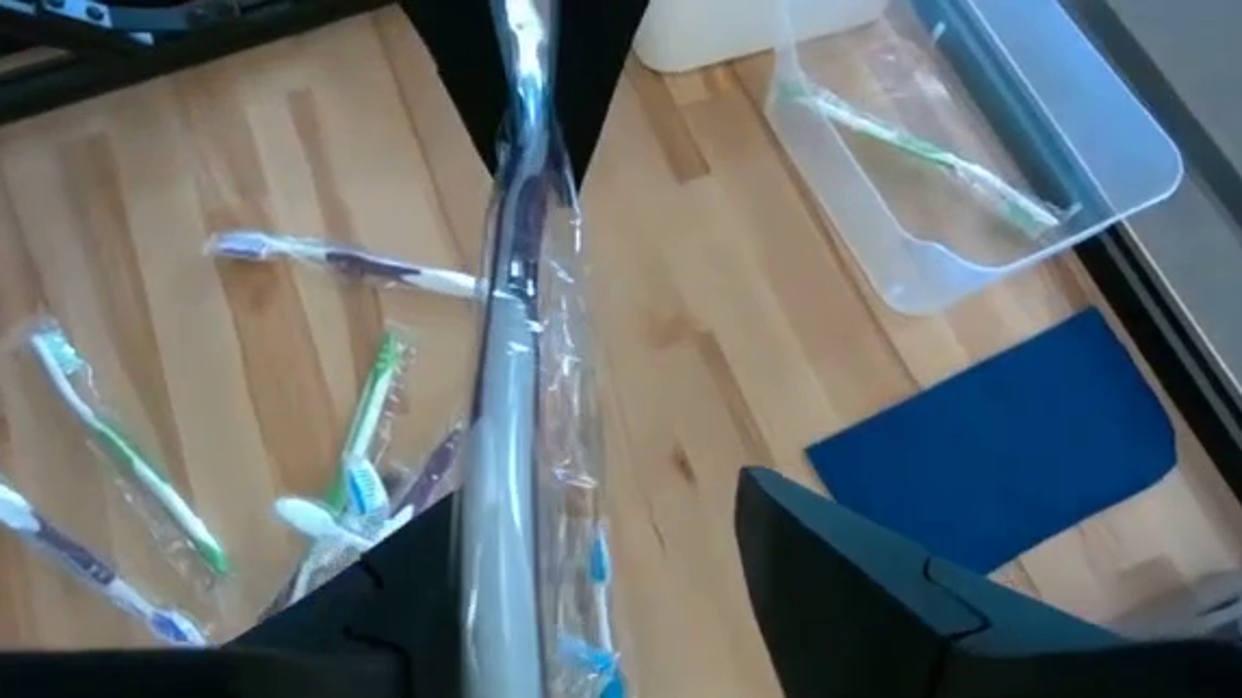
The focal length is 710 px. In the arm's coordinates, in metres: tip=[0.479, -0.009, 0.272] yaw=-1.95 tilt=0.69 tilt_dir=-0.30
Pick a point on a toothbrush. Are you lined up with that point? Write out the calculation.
Toothbrush: at (57, 354)
Going straight down, the gripper lands at: (622, 588)
Gap right in the image ≈ -0.323 m
Gap up in the image ≈ 0.125 m
Image right, in the arm's axes = (cos(yaw), sin(yaw)) = (cos(-1.95), sin(-1.95)) = (-0.370, -0.929)
Image up, in the arm's axes = (-sin(yaw), cos(yaw)) = (0.929, -0.370)
Move = gap right * image right + gap up * image up = -0.323 * (-0.370, -0.929) + 0.125 * (0.929, -0.370) = (0.236, 0.254) m
Goal = tip + move = (0.479, -0.009) + (0.236, 0.254) = (0.715, 0.245) m
Distance to move = sqrt(0.236^2 + 0.254^2) = 0.347 m
Lined up (within 0.02 m)? 0.347 >= 0.02, so no
